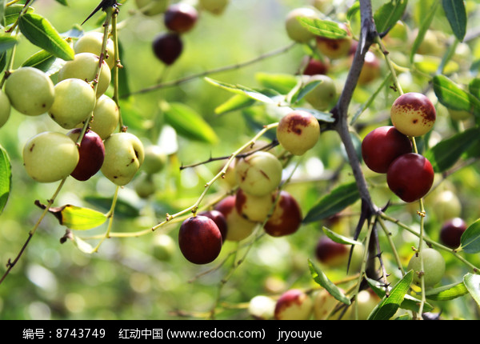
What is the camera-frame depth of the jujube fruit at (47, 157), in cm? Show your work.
Edge pixels: (22, 157), (79, 157)
Physical size parallel to the image plane ~ 2.2 cm
Size in pixels = 79 - 22 = 57 px
Focal length ~ 2100 px
Distance = focal length * physical size / size in pixels = 2100 * 2.2 / 57 = 81.1 cm
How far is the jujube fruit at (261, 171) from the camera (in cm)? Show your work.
Edge pixels: (235, 170), (282, 170)
Physical size parallel to the image plane ~ 2.0 cm
Size in pixels = 282 - 235 = 47 px
Distance = focal length * physical size / size in pixels = 2100 * 2.0 / 47 = 89.4 cm
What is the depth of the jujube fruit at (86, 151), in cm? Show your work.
Edge pixels: (80, 128), (80, 181)
Physical size parallel to the image plane ~ 2.1 cm
Size in pixels = 181 - 128 = 53 px
Distance = focal length * physical size / size in pixels = 2100 * 2.1 / 53 = 83.2 cm
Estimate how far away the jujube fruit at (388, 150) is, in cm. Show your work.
Edge pixels: (368, 168), (406, 136)
Physical size parallel to the image plane ~ 2.0 cm
Size in pixels = sqrt((406 - 368)**2 + (168 - 136)**2) = 50 px
Distance = focal length * physical size / size in pixels = 2100 * 2.0 / 50 = 84.0 cm
